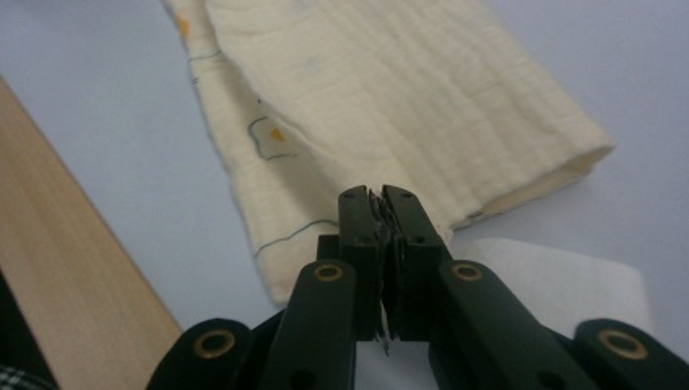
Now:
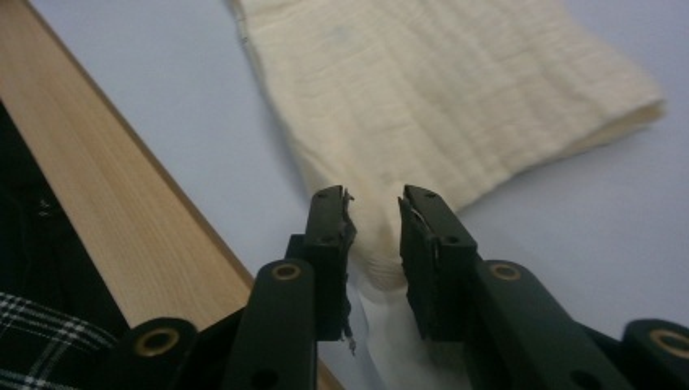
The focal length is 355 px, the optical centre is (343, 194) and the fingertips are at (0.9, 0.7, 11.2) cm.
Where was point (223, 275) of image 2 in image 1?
[163, 329]
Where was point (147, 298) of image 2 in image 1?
[80, 355]
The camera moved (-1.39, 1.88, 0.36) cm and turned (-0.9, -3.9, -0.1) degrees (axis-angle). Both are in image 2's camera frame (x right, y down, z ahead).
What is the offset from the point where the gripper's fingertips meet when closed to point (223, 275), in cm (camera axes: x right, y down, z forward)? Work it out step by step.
Match in image 1: (163, 329)
Lens distortion: small
Without the rotation = (163, 329) rotated by (0.9, 3.9, 0.1) degrees = (193, 318)
Disparity in y = 318 - 275 = 43 px
Pixels from centre = 318 - 194 = 124 px
Depth = (focal length × move down - pixels from centre × move ahead) / disparity = (355 × 1.88 - 124 × 0.36) / 43 = (667.4 - 44.64) / 43 = 622.76 / 43 = 14.5 cm
Right of the camera = (x - centre x) × depth / focal length = (223 - 343) × 14.5 / 355 = -4.9 cm
Down from the camera = (y - centre y) × depth / focal length = (275 - 194) × 14.5 / 355 = 3.3 cm
From the fingertips = (right, down, depth) - fingertips = (-4.9, 3.3, 14.5) - (0.9, 0.7, 11.2) = (-5.8, 2.6, 3.3) cm
Between the fingers? no
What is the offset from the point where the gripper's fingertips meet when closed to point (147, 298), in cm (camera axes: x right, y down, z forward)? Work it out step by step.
Match in image 1: (80, 355)
Lens distortion: small
Without the rotation = (80, 355) rotated by (0.9, 3.9, 0.1) degrees = (117, 341)
Disparity in y = 341 - 298 = 43 px
Pixels from centre = 341 - 194 = 147 px
Depth = (focal length × move down - pixels from centre × move ahead) / disparity = (355 × 1.88 - 147 × 0.36) / 43 = (667.4 - 52.92) / 43 = 614.48 / 43 = 14.3 cm
Right of the camera = (x - centre x) × depth / focal length = (147 - 343) × 14.3 / 355 = -7.9 cm
Down from the camera = (y - centre y) × depth / focal length = (298 - 194) × 14.3 / 355 = 4.2 cm
From the fingertips = (right, down, depth) - fingertips = (-7.9, 4.2, 14.3) - (0.9, 0.7, 11.2) = (-8.8, 3.5, 3.1) cm
Between the fingers? no
